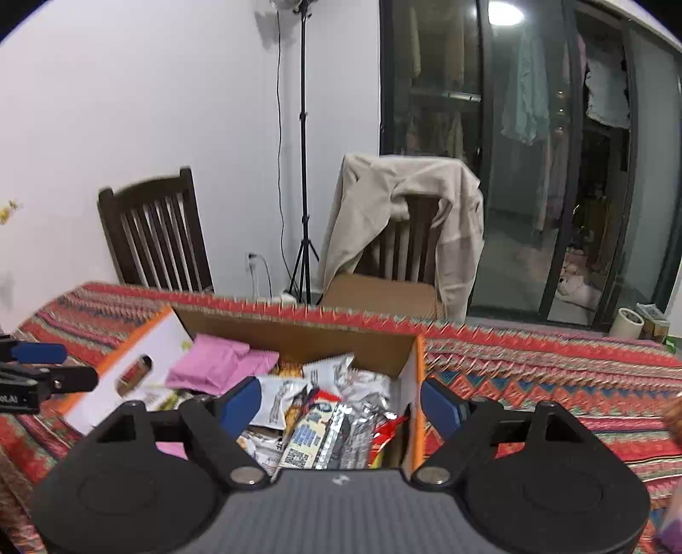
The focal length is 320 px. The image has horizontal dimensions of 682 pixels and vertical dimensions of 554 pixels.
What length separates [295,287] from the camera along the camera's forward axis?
1.891 metres

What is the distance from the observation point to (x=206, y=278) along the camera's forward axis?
1.117 metres

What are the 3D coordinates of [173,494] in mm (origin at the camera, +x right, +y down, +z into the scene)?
(-31, 34, 44)

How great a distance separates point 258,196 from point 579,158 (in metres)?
1.792

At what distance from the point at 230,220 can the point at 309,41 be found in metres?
1.049

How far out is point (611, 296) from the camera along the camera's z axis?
62.66 inches

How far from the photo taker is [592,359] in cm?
37.6

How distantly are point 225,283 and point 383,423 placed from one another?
4.005ft

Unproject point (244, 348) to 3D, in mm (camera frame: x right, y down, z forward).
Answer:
(-116, 49, 364)

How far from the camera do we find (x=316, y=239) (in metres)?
1.731

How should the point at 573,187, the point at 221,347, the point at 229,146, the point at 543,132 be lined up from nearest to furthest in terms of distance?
the point at 221,347 → the point at 229,146 → the point at 573,187 → the point at 543,132

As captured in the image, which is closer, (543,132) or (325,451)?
(325,451)

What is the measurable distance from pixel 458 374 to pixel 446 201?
29.23 inches

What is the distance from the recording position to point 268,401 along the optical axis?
0.957 ft

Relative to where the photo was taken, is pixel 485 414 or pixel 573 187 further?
pixel 573 187

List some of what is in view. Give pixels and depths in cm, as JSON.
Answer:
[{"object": "beige jacket", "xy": [367, 206], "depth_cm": 102.8}, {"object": "cardboard box", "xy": [298, 338], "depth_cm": 36.1}, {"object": "tripod stand", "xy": [304, 171], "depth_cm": 151.8}]

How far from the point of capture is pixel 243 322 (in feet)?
1.213

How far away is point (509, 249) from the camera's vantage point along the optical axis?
182.6 cm
